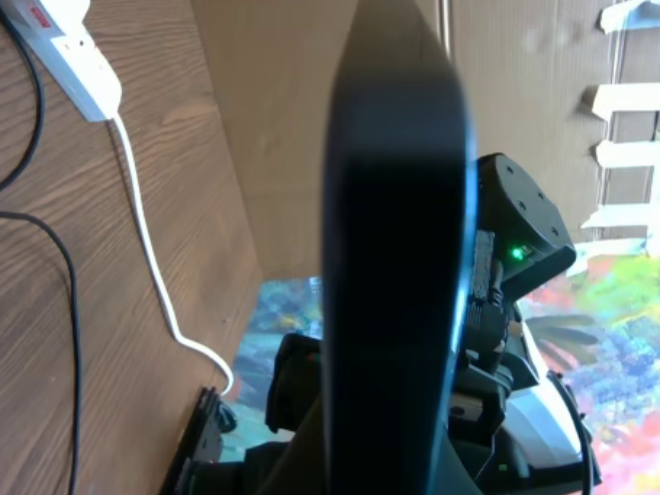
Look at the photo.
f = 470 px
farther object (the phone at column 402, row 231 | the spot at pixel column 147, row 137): spot at pixel column 147, row 137
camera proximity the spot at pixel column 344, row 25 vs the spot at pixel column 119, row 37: spot at pixel column 119, row 37
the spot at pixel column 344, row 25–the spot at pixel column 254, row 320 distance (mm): 666
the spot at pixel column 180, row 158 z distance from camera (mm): 716
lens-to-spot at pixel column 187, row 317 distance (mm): 683
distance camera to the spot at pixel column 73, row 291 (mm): 455
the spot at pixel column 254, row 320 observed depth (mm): 1121
